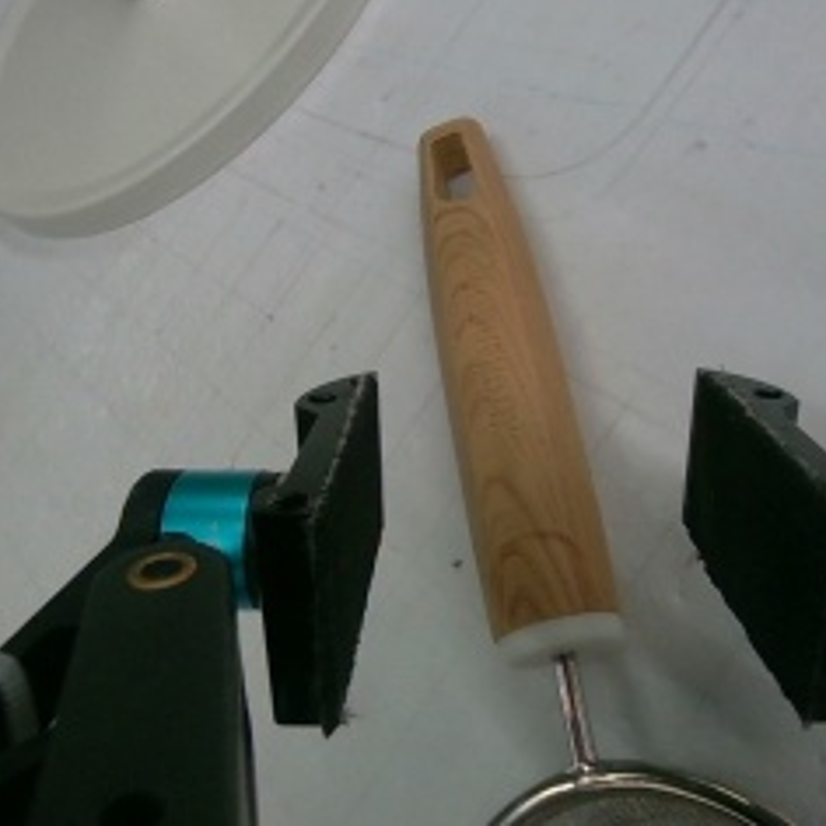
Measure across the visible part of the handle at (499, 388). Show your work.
Actual size ≈ 2.2 cm
Edge pixels: (448, 399), (564, 376)
Size in pixels = √((564 − 448)² + (399 − 376)²) = 118 px
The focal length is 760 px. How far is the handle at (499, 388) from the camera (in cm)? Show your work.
Distance = focal length × actual size / size in pixels = 760 × 2.2 / 118 = 14.2 cm
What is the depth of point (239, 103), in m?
0.217
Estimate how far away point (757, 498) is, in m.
0.084
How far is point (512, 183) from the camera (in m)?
0.170
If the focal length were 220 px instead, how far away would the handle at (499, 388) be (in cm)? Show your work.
Distance = focal length × actual size / size in pixels = 220 × 2.2 / 118 = 4.1 cm
